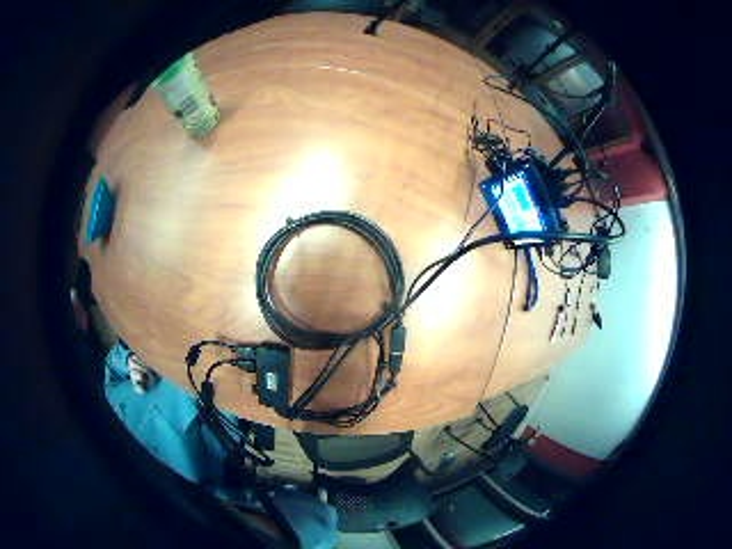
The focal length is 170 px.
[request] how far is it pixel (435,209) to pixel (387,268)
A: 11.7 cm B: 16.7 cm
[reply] A: 11.7 cm
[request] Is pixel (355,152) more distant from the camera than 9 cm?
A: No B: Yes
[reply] B: Yes
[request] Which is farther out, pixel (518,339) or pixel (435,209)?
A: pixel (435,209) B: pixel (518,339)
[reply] B: pixel (518,339)
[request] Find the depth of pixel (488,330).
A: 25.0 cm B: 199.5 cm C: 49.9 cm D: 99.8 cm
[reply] A: 25.0 cm
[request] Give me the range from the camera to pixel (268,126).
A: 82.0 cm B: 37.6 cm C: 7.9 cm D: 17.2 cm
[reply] D: 17.2 cm
